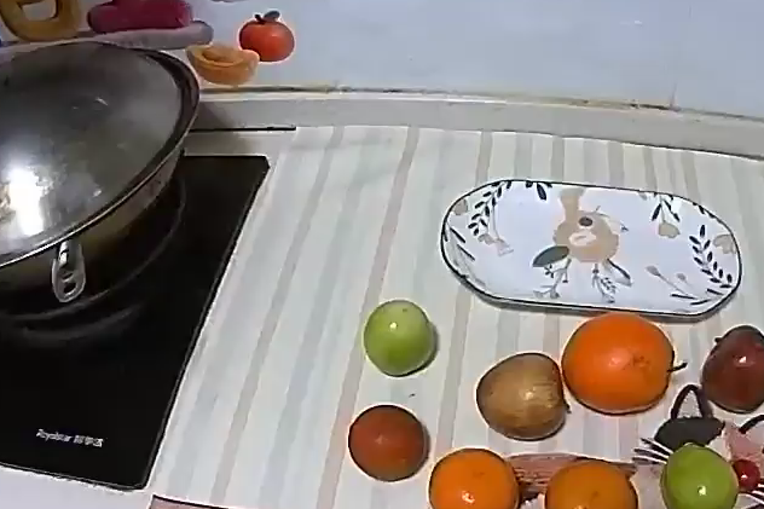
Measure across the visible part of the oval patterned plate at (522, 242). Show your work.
True span: about 28.6 cm
Opposite edges: (440, 235), (740, 260)
Apparent span = sqrt((740 - 440)^2 + (260 - 235)^2) = 301 px
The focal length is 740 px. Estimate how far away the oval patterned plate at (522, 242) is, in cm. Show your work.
Depth = focal length * true span / apparent span = 740 * 28.6 / 301 = 70.3 cm
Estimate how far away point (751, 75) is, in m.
0.738
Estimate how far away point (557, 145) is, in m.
0.807
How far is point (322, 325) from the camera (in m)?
0.649
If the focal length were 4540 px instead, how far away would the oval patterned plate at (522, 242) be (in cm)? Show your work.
Depth = focal length * true span / apparent span = 4540 * 28.6 / 301 = 431.4 cm
